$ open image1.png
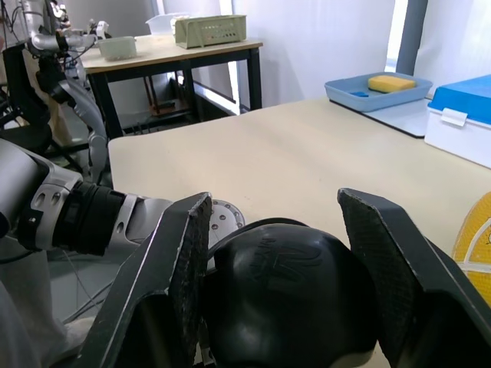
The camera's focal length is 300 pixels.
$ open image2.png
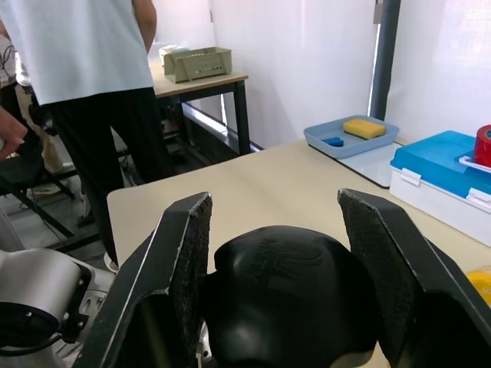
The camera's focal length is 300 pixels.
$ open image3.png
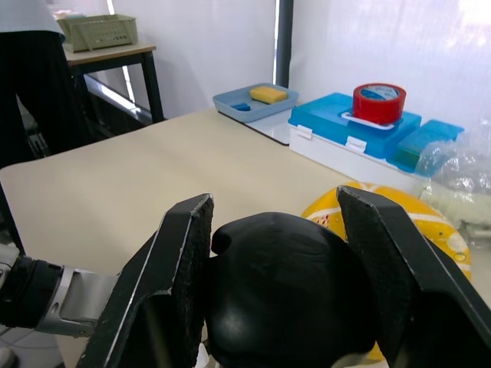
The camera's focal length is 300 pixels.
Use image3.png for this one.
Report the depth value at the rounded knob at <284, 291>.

6.6 cm

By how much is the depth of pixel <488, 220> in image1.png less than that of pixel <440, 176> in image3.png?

23.5 cm

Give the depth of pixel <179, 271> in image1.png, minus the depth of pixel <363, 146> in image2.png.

-70.3 cm

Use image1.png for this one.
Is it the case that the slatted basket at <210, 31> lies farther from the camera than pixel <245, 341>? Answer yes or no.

Yes

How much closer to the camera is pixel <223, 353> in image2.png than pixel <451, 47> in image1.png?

72.8 cm

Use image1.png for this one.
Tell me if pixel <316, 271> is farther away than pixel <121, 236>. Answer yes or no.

No

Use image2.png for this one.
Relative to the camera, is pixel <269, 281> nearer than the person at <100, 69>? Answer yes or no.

Yes

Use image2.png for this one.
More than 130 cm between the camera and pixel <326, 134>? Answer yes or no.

No

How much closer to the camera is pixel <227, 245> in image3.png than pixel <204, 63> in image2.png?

140.4 cm

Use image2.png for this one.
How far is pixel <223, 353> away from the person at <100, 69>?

102.3 cm

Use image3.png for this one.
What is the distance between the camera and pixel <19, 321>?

26.2 cm

